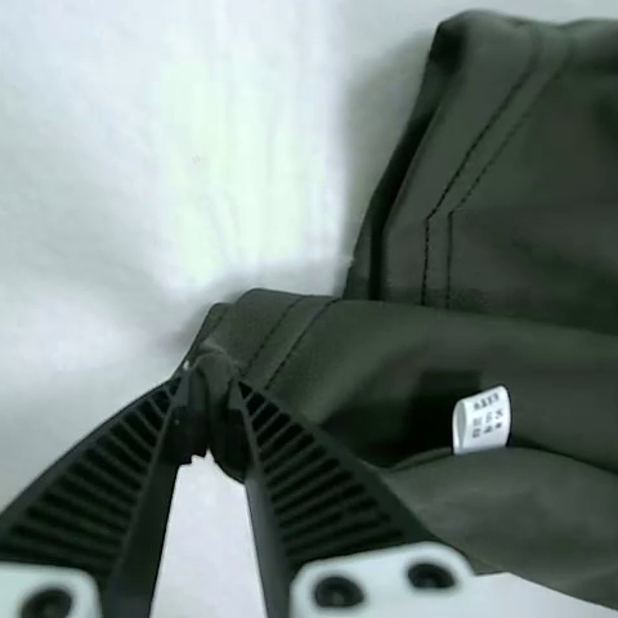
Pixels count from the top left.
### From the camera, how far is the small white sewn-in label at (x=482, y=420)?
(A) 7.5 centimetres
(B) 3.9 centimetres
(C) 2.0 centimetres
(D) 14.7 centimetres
(D) 14.7 centimetres

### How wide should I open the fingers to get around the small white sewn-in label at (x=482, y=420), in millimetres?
15 millimetres.

